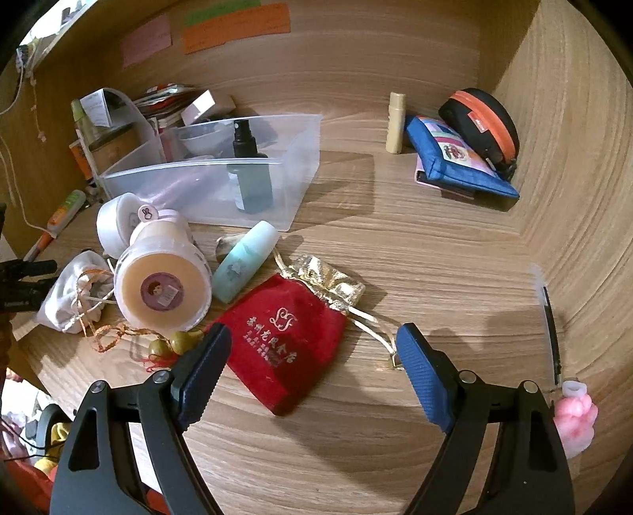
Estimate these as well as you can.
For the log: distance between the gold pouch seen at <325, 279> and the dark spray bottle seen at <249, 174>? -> Roughly 0.102 metres in a straight line.
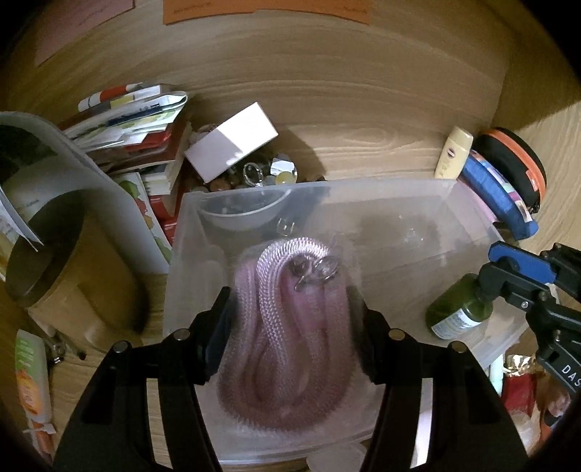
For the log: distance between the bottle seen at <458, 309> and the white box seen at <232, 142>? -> Roughly 0.210 metres in a straight line.
